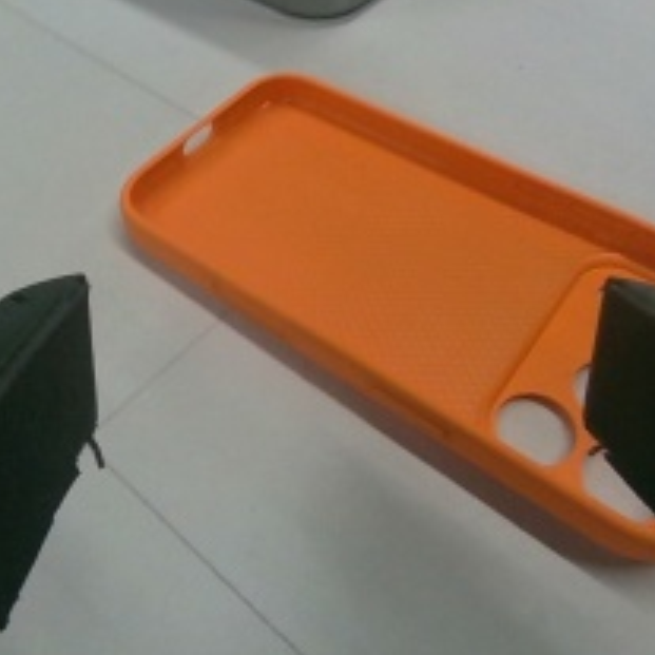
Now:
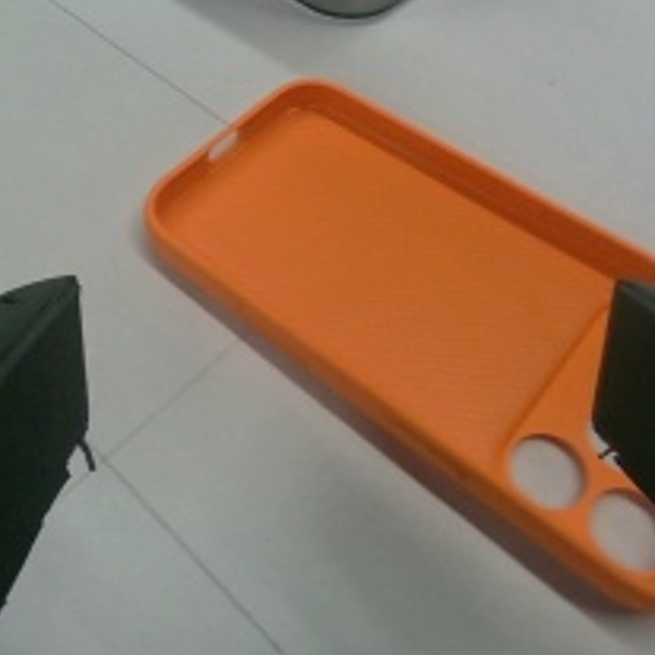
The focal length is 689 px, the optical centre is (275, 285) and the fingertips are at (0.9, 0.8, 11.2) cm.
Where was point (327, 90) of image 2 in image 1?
[299, 83]
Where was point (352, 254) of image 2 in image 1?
[329, 233]
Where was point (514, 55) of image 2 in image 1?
[482, 44]
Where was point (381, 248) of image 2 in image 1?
[358, 226]
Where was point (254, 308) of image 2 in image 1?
[234, 289]
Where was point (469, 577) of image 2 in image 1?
[462, 539]
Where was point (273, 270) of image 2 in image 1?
[251, 251]
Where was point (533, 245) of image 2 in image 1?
[510, 215]
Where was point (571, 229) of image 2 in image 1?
[546, 196]
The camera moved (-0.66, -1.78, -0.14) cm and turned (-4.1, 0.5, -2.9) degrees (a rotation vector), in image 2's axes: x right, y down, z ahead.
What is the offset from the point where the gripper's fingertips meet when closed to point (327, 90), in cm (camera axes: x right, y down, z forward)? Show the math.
Same point in image 1: (299, 83)
Lens distortion: small
Corrected for the turn = (299, 83) rotated by (4.1, -0.5, 2.9) degrees = (305, 30)
Parallax in y = 30 − 90 = -60 px
Pixels from centre = 30 − 285 = -255 px
Depth = (focal length × move down − pixels from centre × move ahead) / parallax = (689 × (-1.78) − (-255) × (-0.14)) / (-60) = (-1226.42 − 35.7) / (-60) = -1262.12 / (-60) = 21.0 cm
Right of the camera = (x − centre x) × depth / focal length = (327 − 275) × 21.0 / 689 = 1.6 cm
Down from the camera = (y − centre y) × depth / focal length = (90 − 285) × 21.0 / 689 = -5.9 cm
From the fingertips = (right, down, depth) − fingertips = (1.6, -5.9, 21.0) − (0.9, 0.8, 11.2) = (0.7, -6.7, 9.8) cm
Would the fingertips close on that exact spot? no
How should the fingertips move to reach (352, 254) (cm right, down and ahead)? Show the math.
Same point in image 1: (329, 233)
Lens distortion: small
Corrected for the turn = (329, 233) rotated by (4.1, -0.5, 2.9) degrees = (327, 186)
Parallax in y = 186 − 254 = -68 px
Pixels from centre = 186 − 285 = -99 px
Depth = (focal length × move down − pixels from centre × move ahead) / parallax = (689 × (-1.78) − (-99) × (-0.14)) / (-68) = (-1226.42 − 13.86) / (-68) = -1240.28 / (-68) = 18.2 cm
Right of the camera = (x − centre x) × depth / focal length = (352 − 275) × 18.2 / 689 = 2.0 cm
Down from the camera = (y − centre y) × depth / focal length = (254 − 285) × 18.2 / 689 = -0.8 cm
From the fingertips = (right, down, depth) − fingertips = (2.0, -0.8, 18.2) − (0.9, 0.8, 11.2) = (1.1, -1.6, 7.0) cm
Would the fingertips close on that exact spot? no
